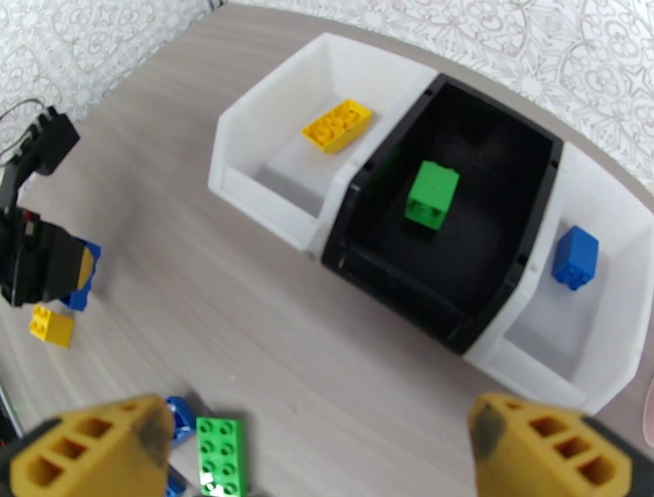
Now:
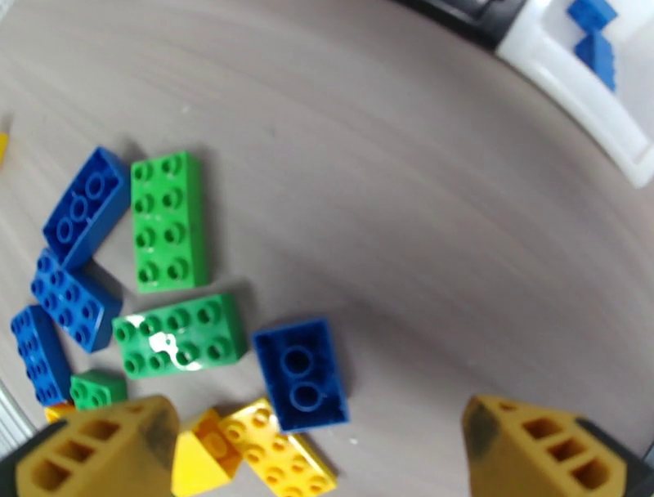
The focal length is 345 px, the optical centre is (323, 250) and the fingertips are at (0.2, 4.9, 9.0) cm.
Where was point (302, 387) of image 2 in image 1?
out of view
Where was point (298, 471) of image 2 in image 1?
out of view
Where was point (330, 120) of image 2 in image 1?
[336, 407]
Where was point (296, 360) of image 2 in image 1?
out of view
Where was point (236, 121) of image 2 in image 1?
[268, 396]
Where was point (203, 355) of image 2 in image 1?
out of view
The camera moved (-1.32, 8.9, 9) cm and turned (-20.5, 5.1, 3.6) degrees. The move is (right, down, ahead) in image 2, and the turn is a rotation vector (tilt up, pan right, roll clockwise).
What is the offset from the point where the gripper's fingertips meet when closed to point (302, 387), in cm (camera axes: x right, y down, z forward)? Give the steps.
Same point in image 1: out of view, so can't triangulate
Estimated depth ≈ 14.2 cm
Right of the camera ≈ -0.9 cm
Down from the camera ≈ 6.0 cm
From the fingertips = (right, down, depth) - fingertips = (-0.9, 6.0, 14.2) - (0.2, 4.9, 9.0) = (-1.1, 1.1, 5.2) cm
Between the fingers? no
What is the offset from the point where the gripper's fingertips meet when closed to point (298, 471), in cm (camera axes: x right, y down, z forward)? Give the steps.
Same point in image 1: out of view, so can't triangulate
Estimated depth ≈ 14.4 cm
Right of the camera ≈ -1.2 cm
Down from the camera ≈ 11.0 cm
From the fingertips = (right, down, depth) - fingertips = (-1.2, 11.0, 14.4) - (0.2, 4.9, 9.0) = (-1.4, 6.1, 5.4) cm
Between the fingers? no
